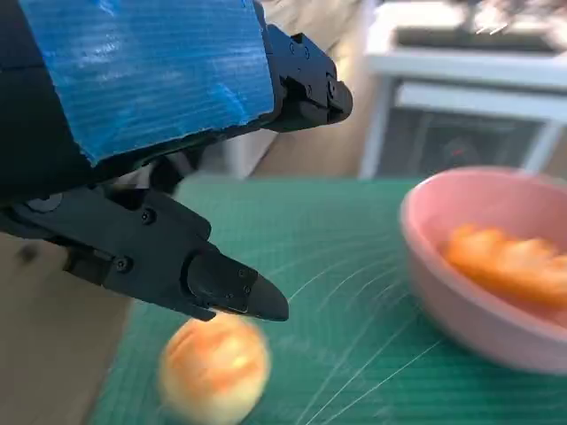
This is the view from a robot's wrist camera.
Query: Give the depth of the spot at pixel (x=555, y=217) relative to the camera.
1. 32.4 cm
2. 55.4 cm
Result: 1
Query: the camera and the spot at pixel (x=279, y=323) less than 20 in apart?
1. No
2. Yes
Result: 2
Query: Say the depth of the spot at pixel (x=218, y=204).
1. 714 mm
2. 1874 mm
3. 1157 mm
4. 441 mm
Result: 4
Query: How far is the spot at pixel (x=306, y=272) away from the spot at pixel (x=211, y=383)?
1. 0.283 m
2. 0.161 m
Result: 2
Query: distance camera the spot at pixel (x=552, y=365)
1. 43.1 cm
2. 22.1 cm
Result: 2
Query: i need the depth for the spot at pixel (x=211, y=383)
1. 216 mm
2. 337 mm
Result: 1
